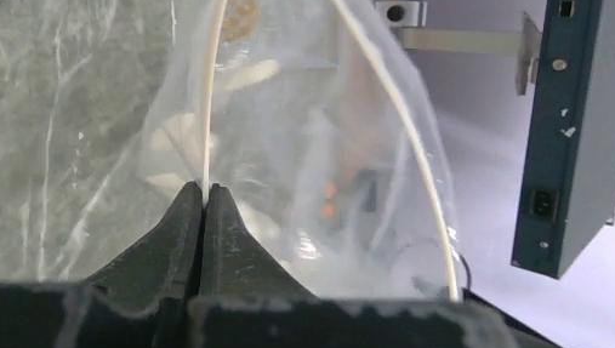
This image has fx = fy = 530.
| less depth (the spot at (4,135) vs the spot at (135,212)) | The spot at (4,135). |
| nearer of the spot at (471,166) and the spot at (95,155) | The spot at (95,155). |
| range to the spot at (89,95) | 30.0 cm. |
